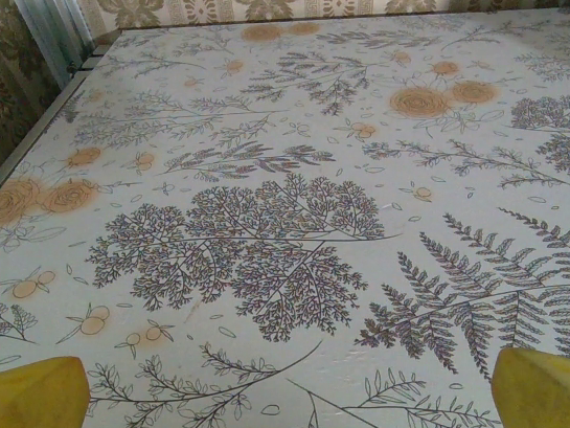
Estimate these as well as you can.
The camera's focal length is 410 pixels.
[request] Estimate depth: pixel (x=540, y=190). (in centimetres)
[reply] around 22.4 cm
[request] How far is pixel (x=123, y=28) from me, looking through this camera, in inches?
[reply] around 17.5 in
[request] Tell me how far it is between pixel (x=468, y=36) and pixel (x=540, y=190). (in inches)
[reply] around 7.7 in
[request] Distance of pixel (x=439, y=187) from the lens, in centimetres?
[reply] around 23.2 cm
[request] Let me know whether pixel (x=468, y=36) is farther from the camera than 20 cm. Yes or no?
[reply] yes
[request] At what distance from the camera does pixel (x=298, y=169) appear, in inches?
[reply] around 9.9 in
